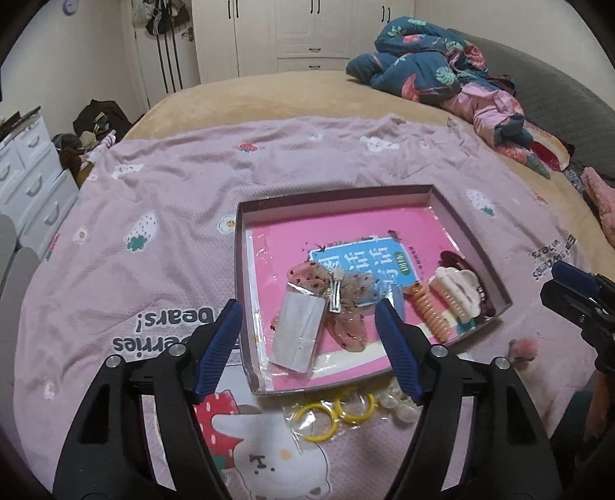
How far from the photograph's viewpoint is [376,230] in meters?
0.315

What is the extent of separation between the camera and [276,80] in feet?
3.392

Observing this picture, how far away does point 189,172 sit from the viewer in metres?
0.387

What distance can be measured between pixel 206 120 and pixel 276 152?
39.1 centimetres

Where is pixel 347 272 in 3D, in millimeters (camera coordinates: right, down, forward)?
(46, 31, 268)

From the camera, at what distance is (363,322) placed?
0.219 metres

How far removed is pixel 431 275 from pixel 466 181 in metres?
0.269

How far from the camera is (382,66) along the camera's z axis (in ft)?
3.003

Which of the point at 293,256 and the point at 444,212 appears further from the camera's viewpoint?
the point at 444,212

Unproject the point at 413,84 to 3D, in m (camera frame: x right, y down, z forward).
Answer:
(0.495, -0.749, 0.835)

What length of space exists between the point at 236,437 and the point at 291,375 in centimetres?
8.1

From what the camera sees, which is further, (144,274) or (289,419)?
(144,274)

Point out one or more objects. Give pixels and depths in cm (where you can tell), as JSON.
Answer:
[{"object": "pink pom-pom clip", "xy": [522, 346]}, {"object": "small packet", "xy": [298, 330], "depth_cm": 19.9}, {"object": "orange coil tie", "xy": [430, 307]}, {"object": "bow clip", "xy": [346, 303], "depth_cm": 22.2}, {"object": "bag", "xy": [334, 415], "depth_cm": 16.2}, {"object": "shallow box", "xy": [472, 234], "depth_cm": 27.1}]

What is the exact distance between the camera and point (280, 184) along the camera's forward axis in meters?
0.359

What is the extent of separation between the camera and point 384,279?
0.868ft

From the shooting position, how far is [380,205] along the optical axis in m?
0.342

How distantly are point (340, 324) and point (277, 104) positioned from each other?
0.756 m
